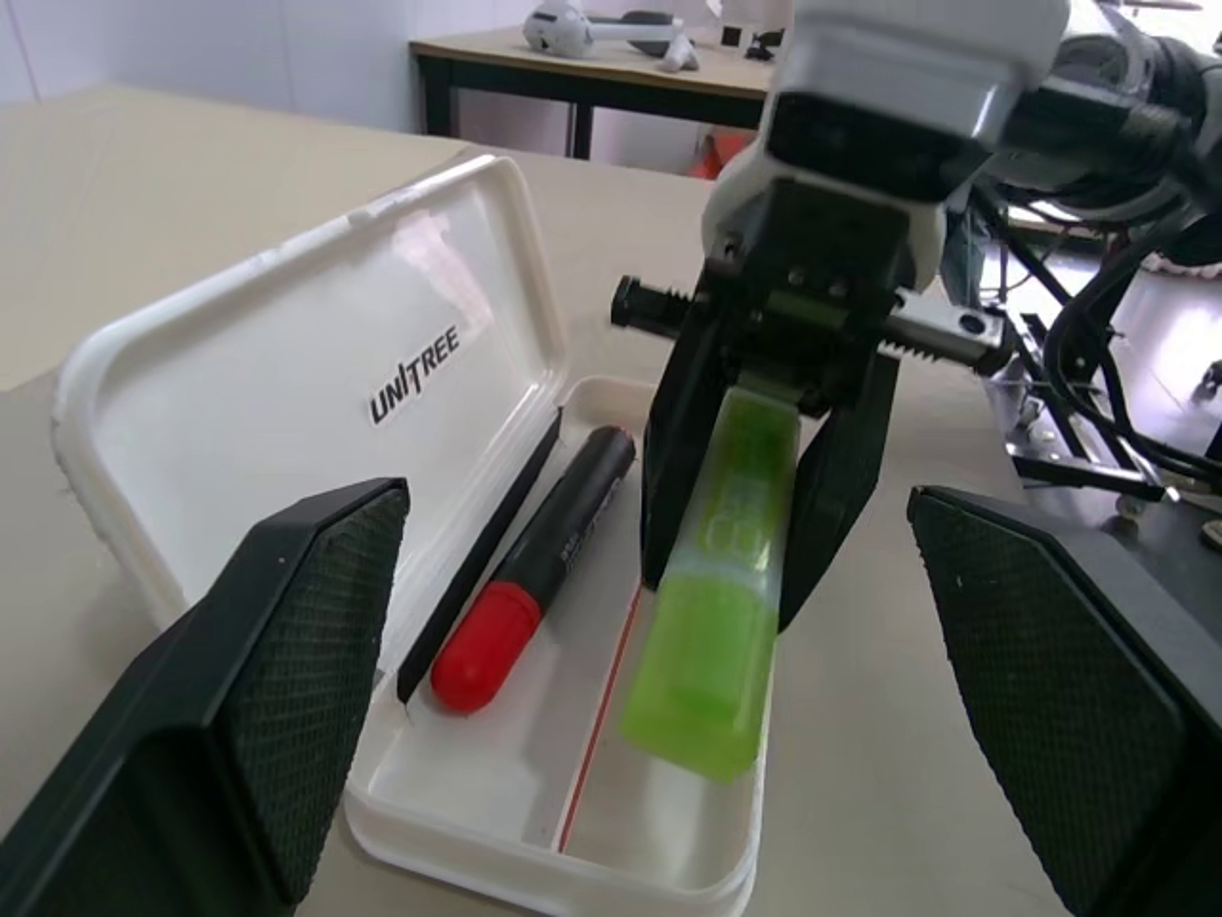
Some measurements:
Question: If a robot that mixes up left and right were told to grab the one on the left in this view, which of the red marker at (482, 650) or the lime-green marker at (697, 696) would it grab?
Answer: the lime-green marker

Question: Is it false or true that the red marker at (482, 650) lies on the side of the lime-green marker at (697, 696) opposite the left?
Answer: false

